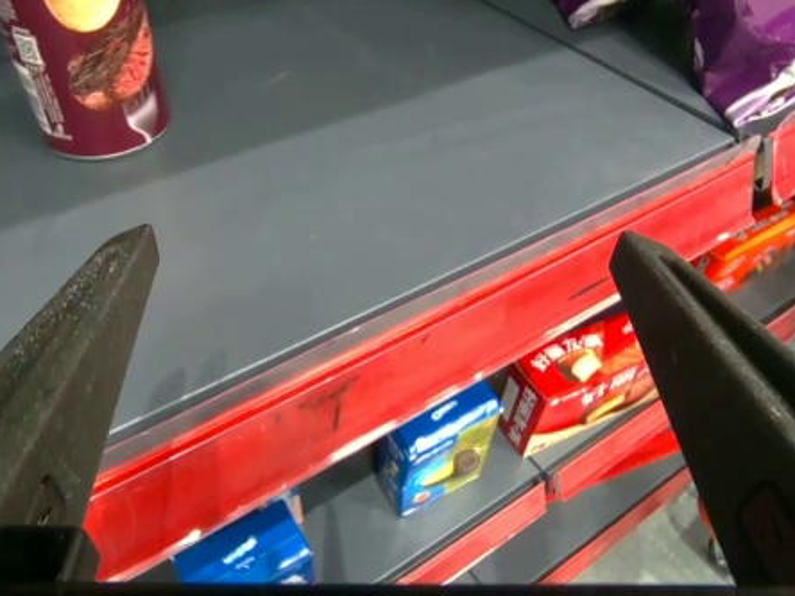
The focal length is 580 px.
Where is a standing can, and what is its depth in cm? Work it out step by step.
Location: (72, 42)
Opposite edges: (13, 62), (150, 28)
Span in pixels = sqrt((150 - 13)^2 + (62 - 28)^2) = 141 px
Physical span ≈ 5.9 cm
Depth = focal length * physical span / span in pixels = 580 * 5.9 / 141 = 24.3 cm
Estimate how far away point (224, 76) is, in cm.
32.6
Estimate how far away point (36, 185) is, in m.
0.258
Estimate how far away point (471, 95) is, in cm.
33.9
